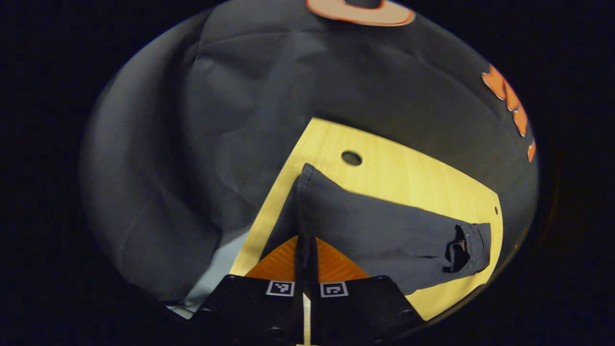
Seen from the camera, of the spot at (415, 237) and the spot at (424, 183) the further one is the spot at (424, 183).
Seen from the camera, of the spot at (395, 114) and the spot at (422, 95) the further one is the spot at (395, 114).
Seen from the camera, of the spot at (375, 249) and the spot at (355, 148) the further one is the spot at (355, 148).
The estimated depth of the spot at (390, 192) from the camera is 28.9 centimetres.
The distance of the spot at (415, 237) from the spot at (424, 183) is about 16.7 centimetres.
